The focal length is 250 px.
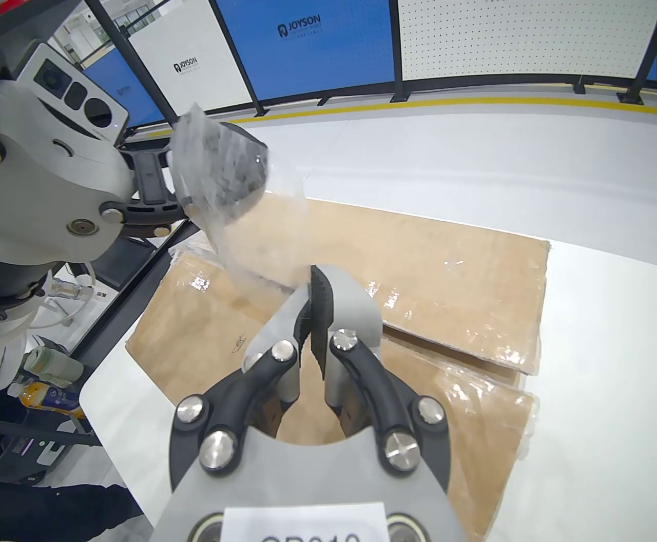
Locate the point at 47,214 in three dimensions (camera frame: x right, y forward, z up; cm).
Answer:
(-11.4, 9.7, 2.4)

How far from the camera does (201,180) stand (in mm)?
121

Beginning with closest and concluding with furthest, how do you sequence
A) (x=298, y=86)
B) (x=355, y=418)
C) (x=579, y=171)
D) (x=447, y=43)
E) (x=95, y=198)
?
(x=355, y=418) < (x=95, y=198) < (x=579, y=171) < (x=447, y=43) < (x=298, y=86)

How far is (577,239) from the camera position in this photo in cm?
94.2

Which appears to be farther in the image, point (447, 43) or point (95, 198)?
point (447, 43)

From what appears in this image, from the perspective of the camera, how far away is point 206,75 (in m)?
2.446

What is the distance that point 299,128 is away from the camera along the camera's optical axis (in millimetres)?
2187

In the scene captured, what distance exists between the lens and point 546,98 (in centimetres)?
148.4

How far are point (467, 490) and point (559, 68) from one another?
7.947ft

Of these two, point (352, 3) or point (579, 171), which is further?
point (352, 3)

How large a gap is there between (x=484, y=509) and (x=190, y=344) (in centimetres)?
22.9

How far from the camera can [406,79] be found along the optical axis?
192.2 cm

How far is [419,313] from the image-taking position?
0.172 metres

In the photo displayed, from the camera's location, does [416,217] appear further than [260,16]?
No

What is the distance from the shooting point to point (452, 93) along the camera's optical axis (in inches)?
71.91

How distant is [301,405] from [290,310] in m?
0.090

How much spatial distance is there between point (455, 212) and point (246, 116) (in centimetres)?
254.4

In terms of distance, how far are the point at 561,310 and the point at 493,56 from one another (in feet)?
7.094

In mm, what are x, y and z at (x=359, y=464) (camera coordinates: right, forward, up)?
(9, 56, -44)

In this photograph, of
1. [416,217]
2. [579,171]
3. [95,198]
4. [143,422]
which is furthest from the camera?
[579,171]

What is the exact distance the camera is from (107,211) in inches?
4.19

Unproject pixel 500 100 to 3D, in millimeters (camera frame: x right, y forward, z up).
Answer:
(1263, 1612, 1199)

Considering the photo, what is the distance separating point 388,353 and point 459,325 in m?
0.050
